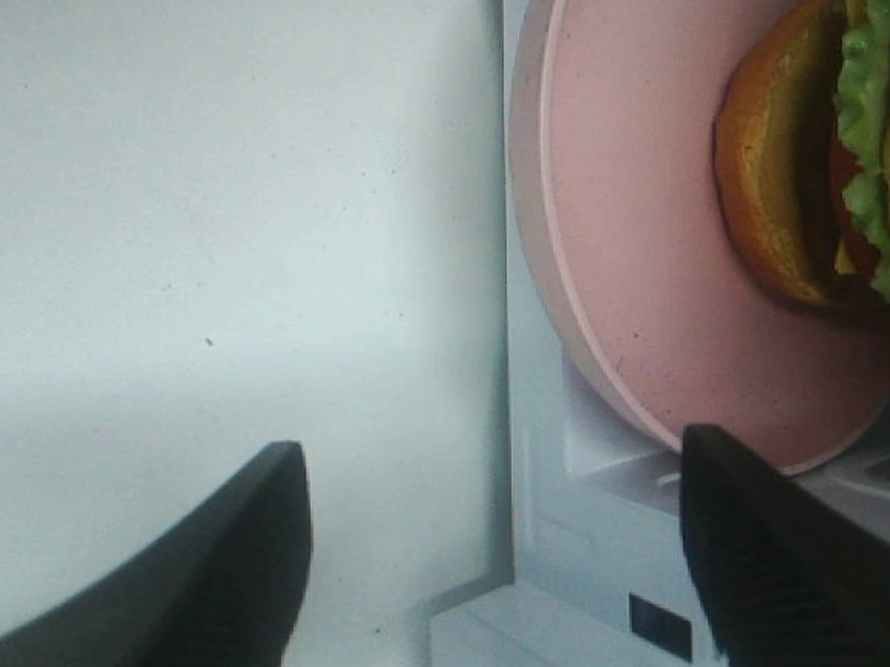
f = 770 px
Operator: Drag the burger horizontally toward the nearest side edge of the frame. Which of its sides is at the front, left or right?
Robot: right
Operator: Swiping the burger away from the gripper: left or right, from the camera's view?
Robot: right
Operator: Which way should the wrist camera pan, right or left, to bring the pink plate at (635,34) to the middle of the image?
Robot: right
